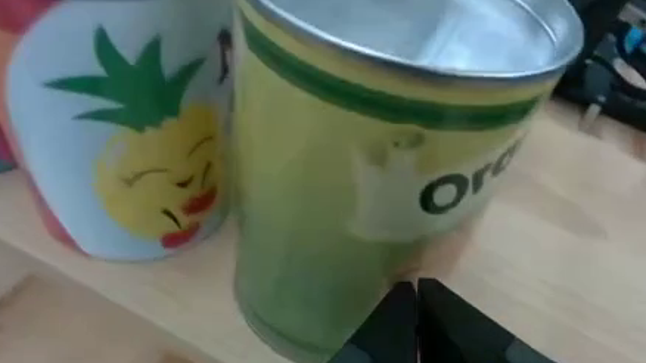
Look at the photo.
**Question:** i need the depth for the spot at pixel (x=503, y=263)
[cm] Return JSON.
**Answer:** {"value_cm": 17.9}

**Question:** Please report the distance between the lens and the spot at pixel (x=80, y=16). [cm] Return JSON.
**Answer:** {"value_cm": 10.5}

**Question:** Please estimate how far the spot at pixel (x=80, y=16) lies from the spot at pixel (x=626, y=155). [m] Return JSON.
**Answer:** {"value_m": 0.253}

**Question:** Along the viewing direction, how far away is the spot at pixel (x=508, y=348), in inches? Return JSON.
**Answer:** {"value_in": 2.6}

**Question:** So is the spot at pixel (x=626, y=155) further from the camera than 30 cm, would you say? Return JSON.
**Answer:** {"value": false}

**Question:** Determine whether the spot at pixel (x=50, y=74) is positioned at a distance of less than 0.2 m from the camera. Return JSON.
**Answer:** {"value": true}

